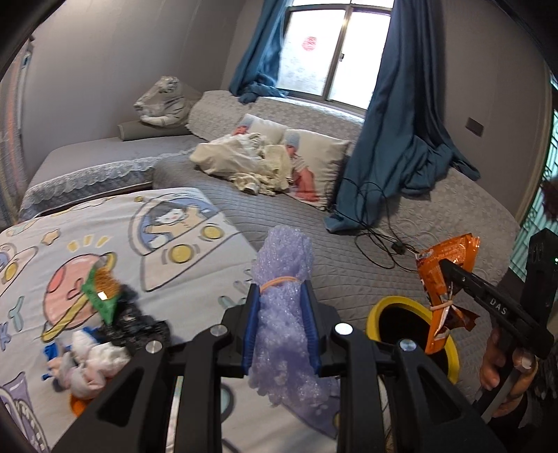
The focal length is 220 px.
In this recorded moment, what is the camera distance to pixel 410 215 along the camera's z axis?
89.6 centimetres

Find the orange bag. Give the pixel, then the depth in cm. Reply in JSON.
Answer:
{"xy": [449, 254], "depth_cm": 19.0}

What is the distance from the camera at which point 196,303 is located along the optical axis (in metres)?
0.288

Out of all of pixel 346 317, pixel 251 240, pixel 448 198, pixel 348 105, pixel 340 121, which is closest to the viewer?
pixel 346 317

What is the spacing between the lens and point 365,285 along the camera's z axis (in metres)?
0.606

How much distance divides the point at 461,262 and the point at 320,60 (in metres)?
1.967

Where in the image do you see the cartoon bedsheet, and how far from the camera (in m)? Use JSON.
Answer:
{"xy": [181, 268], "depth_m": 0.332}

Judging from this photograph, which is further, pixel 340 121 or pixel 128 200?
pixel 340 121

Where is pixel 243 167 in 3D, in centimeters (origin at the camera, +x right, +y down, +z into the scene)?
(-17.1, -33.5, 98.5)

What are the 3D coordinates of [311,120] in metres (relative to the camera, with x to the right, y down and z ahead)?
(0.199, -0.726, 1.180)

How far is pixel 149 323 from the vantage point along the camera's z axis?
0.714 feet

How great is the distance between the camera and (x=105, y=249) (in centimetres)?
30.9

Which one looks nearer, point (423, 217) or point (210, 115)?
point (423, 217)

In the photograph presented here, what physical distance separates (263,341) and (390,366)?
55 mm

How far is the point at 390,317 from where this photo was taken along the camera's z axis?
0.423 metres

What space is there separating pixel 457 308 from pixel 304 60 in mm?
2115

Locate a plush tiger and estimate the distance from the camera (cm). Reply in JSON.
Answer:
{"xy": [162, 102], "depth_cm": 149.1}

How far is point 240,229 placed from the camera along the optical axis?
72.8 centimetres

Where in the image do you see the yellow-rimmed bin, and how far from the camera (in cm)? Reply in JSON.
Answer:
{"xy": [378, 308], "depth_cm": 38.9}

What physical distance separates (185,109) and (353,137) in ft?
5.398

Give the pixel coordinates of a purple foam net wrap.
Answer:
(284, 265)

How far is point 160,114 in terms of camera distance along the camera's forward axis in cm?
154.4
